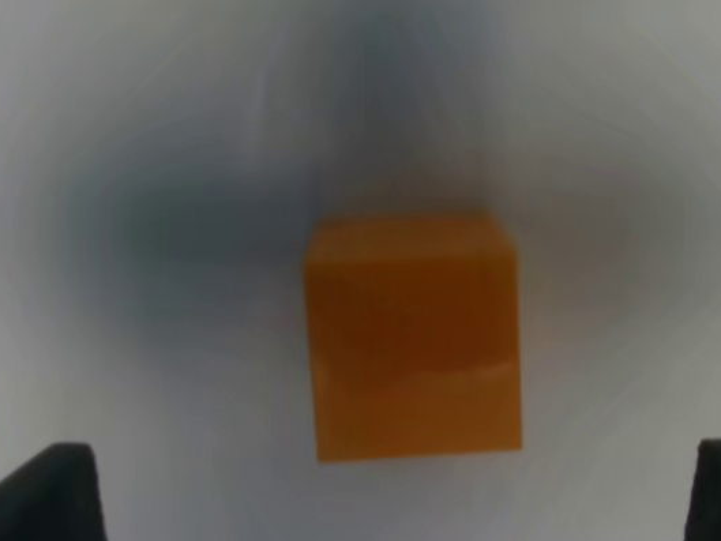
**Question:** distance from camera to pixel (32, 126)? A rough figure will do. Reply in plain English.
**Answer:** Its depth is about 16 cm.

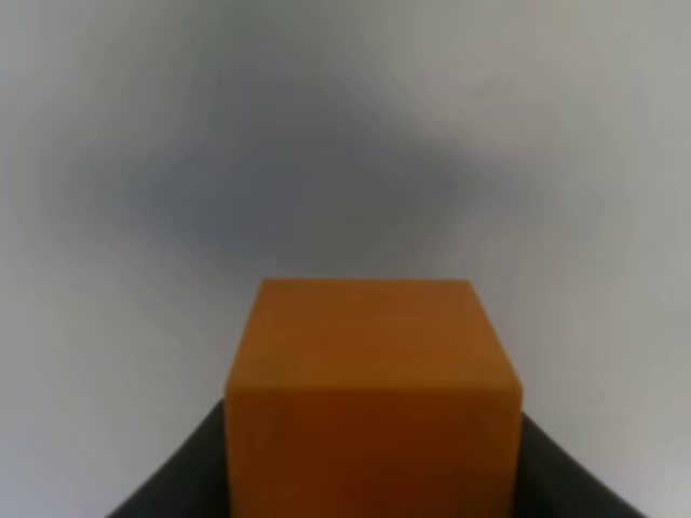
**Question:** distance from camera to pixel (549, 48)? A rough figure will do. Reply in plain English.
**Answer:** Its depth is about 16 cm.

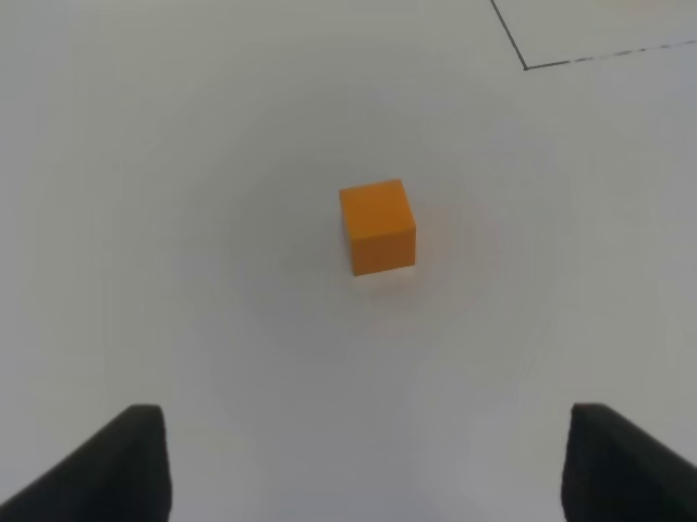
**Question:** distance from camera to the orange cube located at (378, 227)? A rough figure will do. Reply in plain English.
**Answer:** Its depth is about 29 cm.

